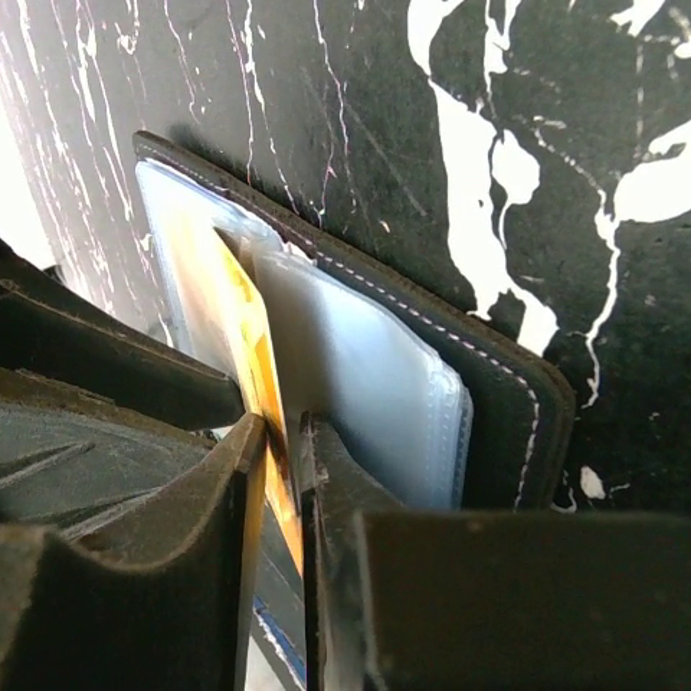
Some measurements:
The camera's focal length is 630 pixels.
[request] If you counted objects on each side of the photo's vertical midline, which side's count, right or left, would leave out the card holder at <516, 385>?
1. left
2. right
[reply] 1.
[request] For the slowest grab of the tan credit card at <219, 295>, should the gripper parked at the right or left edge of the picture be used?
1. left
2. right
[reply] 2.
